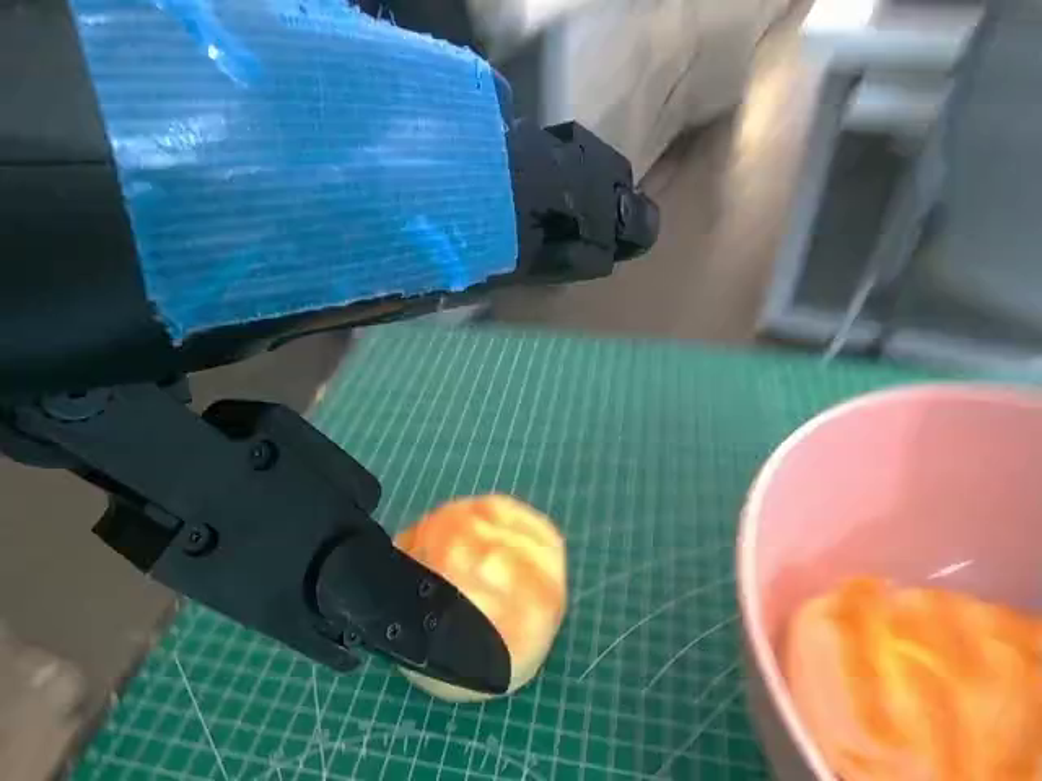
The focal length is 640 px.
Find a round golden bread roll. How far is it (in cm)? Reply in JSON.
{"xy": [494, 545], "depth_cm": 22.5}
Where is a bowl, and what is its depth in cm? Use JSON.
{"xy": [909, 484], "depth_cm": 23.5}
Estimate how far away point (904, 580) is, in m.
0.244
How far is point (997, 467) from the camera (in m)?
0.232
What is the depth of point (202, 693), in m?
0.242
